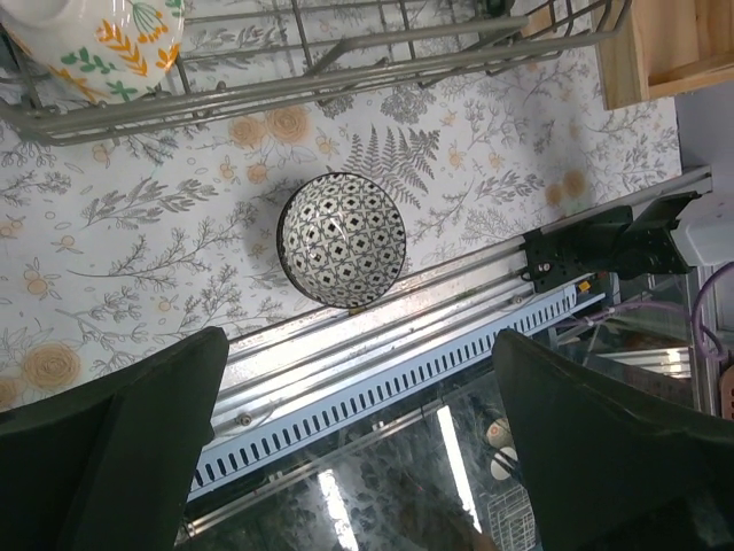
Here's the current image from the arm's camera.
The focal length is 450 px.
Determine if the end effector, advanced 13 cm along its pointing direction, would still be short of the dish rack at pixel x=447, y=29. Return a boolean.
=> true
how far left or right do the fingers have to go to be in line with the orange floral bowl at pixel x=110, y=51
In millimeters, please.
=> 153 mm left
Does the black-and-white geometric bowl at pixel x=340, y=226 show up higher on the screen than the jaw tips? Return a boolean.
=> true
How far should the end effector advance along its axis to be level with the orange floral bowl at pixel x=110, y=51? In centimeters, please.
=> 19.8 cm
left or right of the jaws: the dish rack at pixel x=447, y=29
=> right
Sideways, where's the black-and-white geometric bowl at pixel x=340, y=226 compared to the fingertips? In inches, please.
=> 0.8 in left
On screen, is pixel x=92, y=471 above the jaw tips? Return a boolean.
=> false
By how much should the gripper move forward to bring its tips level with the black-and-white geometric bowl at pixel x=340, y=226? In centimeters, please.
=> 19.4 cm
